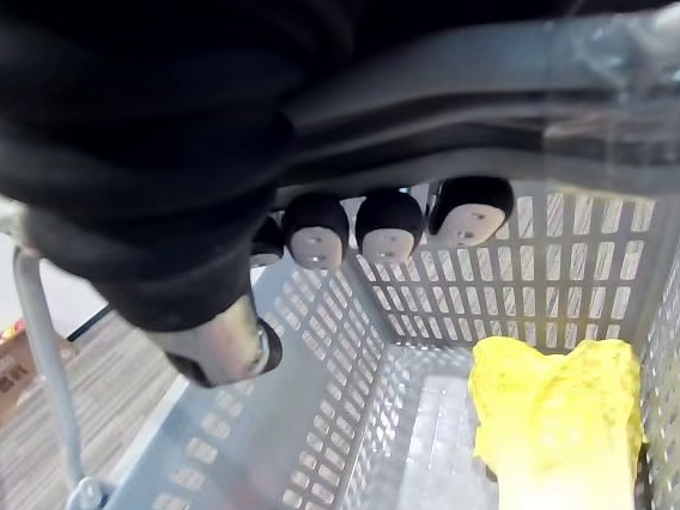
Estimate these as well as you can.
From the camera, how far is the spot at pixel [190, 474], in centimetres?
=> 16.6
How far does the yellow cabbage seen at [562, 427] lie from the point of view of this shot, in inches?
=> 8.1
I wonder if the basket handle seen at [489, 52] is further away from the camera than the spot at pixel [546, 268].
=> nope
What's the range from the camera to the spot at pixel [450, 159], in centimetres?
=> 7.5
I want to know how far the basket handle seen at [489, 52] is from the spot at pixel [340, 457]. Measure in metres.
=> 0.302
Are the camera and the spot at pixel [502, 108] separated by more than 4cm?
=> yep
